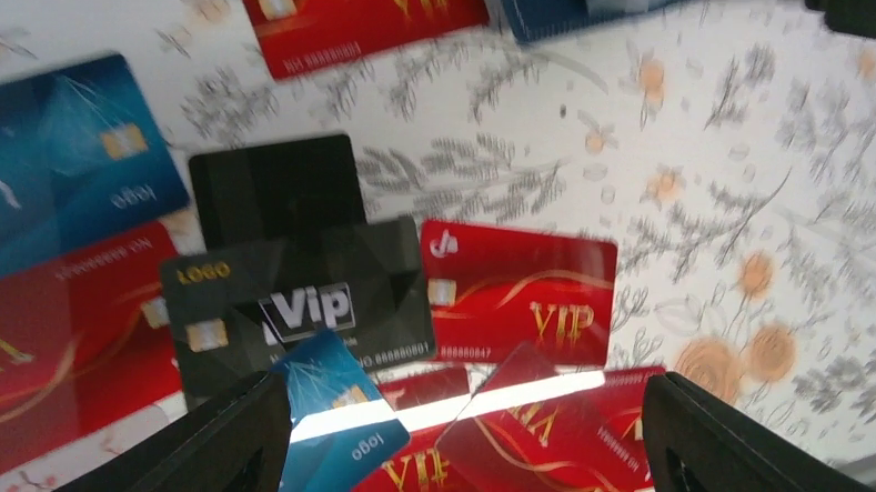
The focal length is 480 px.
Q: If a visual-servo error is the red VIP credit card at pixel column 521, row 285's pixel position minus the black card at pixel column 275, row 191's, does the x part of that error point left or right?
[a] left
[b] right
A: [b]
Q: If you read the photo like a line of English text, does the black card at pixel column 275, row 191 come after or before the middle?
[a] after
[b] before
A: [b]
